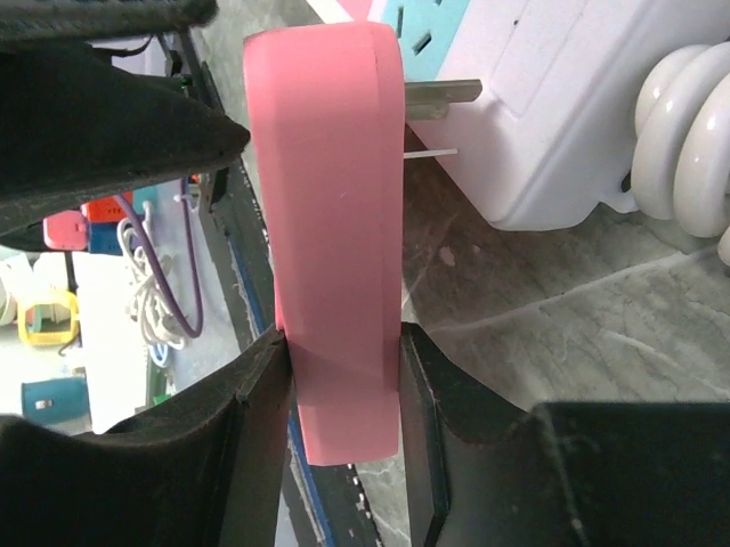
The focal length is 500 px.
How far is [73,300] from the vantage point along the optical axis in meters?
2.91

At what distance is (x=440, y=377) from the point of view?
0.318ft

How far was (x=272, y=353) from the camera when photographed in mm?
115

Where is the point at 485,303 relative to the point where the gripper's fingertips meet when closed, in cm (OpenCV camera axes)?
(4.4, -0.8, 1.4)

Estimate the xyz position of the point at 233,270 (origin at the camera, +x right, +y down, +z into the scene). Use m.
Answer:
(-0.107, -0.002, 0.404)

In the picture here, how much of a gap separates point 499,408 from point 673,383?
0.06 meters

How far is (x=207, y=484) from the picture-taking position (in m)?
0.07

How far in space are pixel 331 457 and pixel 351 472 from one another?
113 millimetres

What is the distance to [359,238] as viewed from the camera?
0.11 meters

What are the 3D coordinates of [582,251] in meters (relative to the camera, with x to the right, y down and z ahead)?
(0.057, -0.006, 0.130)

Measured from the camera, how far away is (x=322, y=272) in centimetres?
11.6

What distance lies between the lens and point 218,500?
0.07 meters

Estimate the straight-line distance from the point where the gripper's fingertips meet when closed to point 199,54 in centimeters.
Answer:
40.7

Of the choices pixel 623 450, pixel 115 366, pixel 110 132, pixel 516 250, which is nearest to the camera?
pixel 623 450

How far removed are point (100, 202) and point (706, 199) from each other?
776 millimetres

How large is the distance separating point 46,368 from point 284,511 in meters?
3.14

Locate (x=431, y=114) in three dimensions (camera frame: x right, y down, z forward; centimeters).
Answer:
(1.7, -4.0, 12.3)

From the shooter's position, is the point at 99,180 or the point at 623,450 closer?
the point at 623,450

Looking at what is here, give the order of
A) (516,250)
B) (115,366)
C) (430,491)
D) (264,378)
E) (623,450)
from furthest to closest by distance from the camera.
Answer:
(115,366) → (516,250) → (264,378) → (430,491) → (623,450)

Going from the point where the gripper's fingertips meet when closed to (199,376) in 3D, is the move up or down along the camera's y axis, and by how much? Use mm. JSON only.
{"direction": "down", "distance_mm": 105}

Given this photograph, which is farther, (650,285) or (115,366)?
(115,366)

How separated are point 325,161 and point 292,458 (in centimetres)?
26.6

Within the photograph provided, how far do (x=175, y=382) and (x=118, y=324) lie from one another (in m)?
2.27

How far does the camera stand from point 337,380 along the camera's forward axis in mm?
135

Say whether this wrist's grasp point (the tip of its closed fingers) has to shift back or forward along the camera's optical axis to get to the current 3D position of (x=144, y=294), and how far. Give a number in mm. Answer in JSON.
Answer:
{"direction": "forward", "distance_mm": 474}

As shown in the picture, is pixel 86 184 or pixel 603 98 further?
pixel 86 184

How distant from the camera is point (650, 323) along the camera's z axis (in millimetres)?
116
